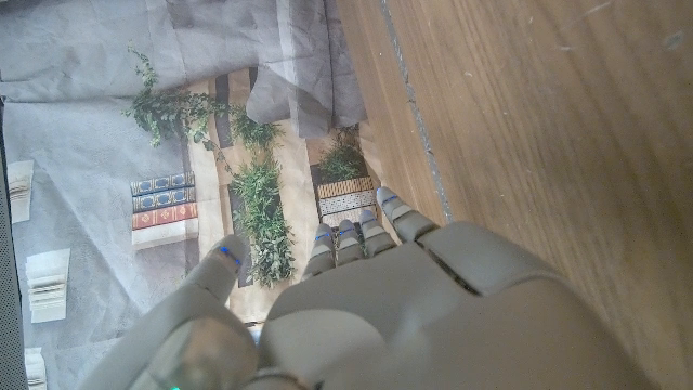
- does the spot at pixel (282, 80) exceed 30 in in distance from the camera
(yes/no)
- No
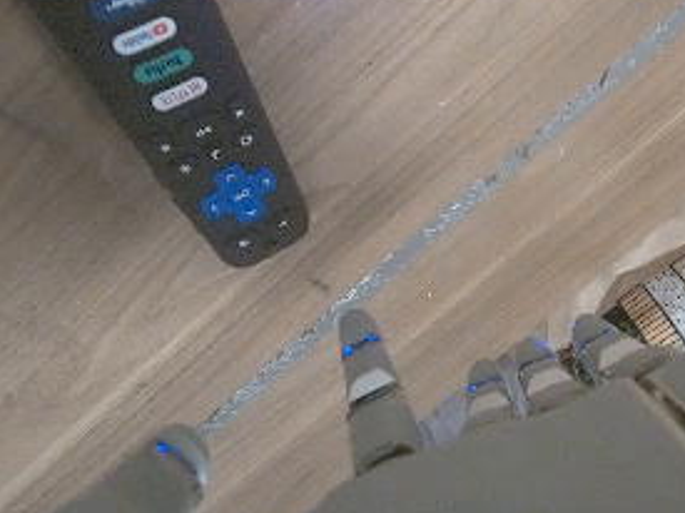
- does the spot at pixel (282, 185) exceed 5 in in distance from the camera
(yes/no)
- Yes
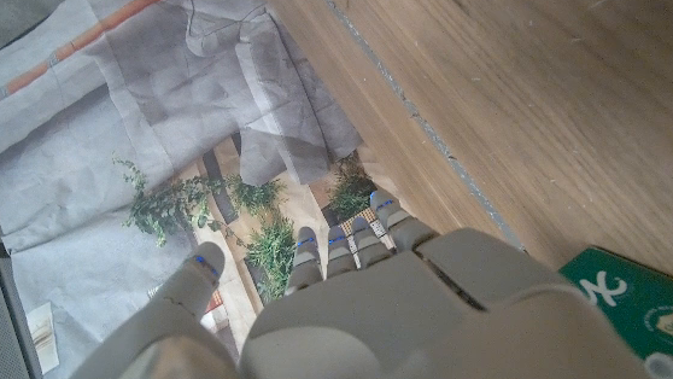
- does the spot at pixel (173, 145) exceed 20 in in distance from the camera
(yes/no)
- Yes
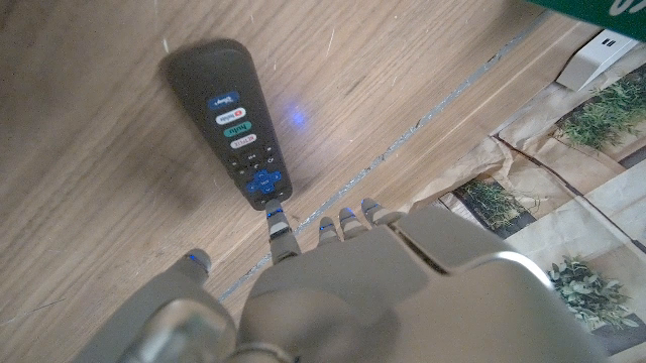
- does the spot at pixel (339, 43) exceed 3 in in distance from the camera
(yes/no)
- Yes
